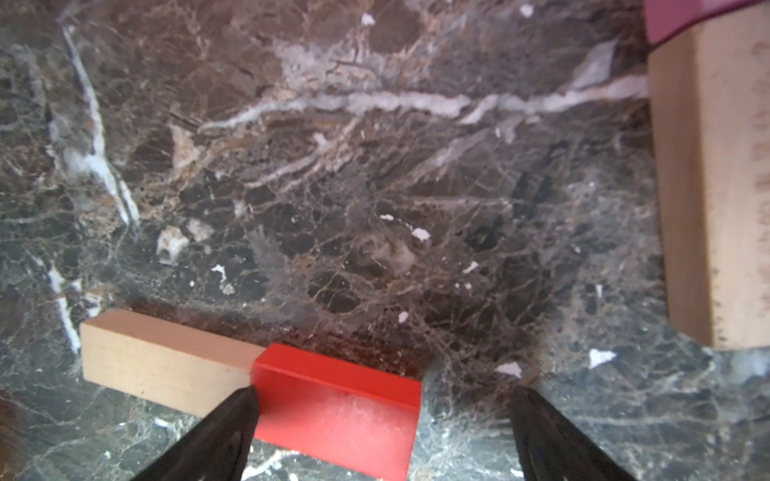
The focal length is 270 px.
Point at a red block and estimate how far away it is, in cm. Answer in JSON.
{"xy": [338, 411], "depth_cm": 9.2}
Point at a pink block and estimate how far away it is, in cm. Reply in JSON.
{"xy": [672, 15], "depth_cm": 6.6}
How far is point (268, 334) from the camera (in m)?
0.109
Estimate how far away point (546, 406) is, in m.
0.081
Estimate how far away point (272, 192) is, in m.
0.099
